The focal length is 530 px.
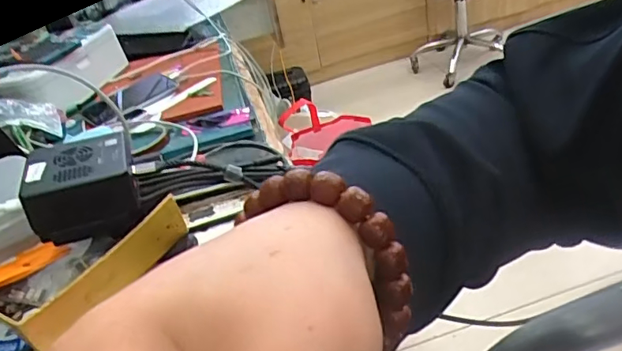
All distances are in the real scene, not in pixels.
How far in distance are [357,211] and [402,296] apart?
0.109ft

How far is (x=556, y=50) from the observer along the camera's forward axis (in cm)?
31.0

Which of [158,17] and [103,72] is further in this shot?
[158,17]

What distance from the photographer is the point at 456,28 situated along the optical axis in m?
2.687

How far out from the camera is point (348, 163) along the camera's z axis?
228 mm

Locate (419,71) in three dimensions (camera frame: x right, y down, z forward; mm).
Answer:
(582, -556, 2839)

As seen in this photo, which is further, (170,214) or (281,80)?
(281,80)

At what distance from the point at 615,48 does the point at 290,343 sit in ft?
0.780

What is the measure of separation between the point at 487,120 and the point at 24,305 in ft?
1.191

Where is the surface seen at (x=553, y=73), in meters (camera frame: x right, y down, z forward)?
(0.137, -0.057, 0.300)

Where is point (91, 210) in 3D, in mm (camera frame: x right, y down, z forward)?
(-164, 26, 397)

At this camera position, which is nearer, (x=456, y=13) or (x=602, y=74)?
(x=602, y=74)

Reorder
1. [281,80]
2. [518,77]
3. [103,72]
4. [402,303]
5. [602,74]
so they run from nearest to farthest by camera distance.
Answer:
[402,303]
[602,74]
[518,77]
[103,72]
[281,80]

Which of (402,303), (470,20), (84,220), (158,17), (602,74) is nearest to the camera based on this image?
(402,303)

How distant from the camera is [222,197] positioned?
0.556 meters

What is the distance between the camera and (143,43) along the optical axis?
1.013 meters

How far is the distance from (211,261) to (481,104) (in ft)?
0.728

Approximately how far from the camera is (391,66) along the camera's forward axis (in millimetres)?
2839

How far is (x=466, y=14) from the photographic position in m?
2.556

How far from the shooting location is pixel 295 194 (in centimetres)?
18.8

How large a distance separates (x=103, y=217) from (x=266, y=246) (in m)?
0.290

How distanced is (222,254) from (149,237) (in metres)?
0.295

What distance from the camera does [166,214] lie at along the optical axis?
1.430ft
